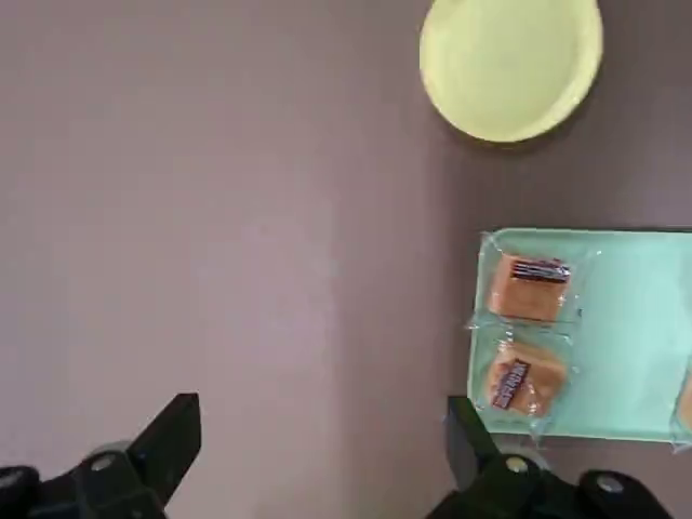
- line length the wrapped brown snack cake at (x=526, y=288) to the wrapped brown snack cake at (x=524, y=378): 10.8 cm
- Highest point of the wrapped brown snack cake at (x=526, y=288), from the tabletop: 4.7 cm
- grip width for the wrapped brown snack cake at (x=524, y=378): 8.3 cm
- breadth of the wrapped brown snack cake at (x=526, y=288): 7.6 cm
